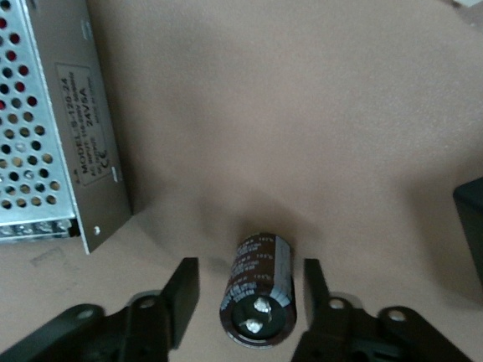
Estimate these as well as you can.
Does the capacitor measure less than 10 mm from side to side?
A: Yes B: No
B
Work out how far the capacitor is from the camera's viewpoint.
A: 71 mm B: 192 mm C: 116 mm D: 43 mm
C
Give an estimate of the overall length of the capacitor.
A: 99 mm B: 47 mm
B
